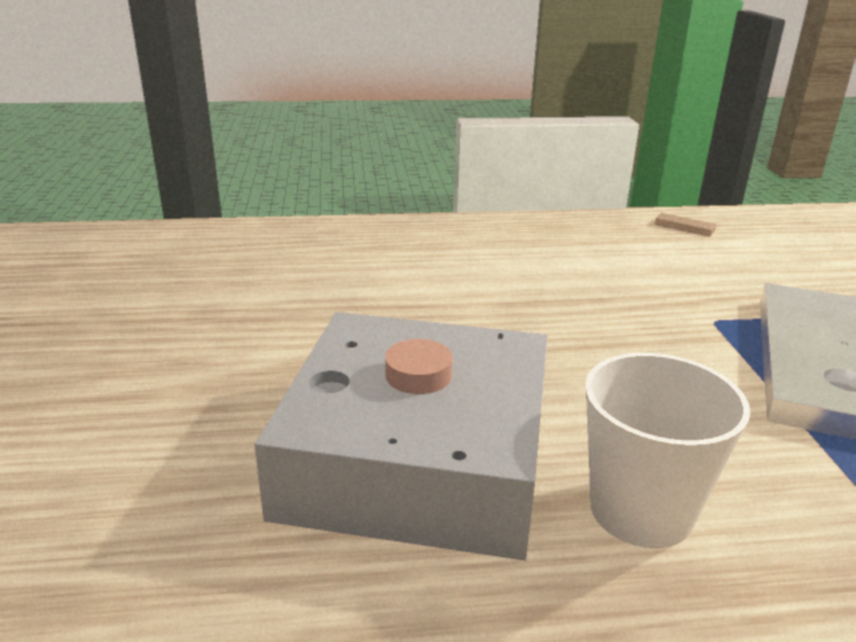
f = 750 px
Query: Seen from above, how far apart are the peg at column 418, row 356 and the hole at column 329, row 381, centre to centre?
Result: 55 millimeters
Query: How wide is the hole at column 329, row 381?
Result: 25 millimeters
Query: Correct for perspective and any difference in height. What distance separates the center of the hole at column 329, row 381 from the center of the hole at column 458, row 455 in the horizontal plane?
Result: 102 millimeters
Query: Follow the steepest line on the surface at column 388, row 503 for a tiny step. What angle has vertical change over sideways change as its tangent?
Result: 90°
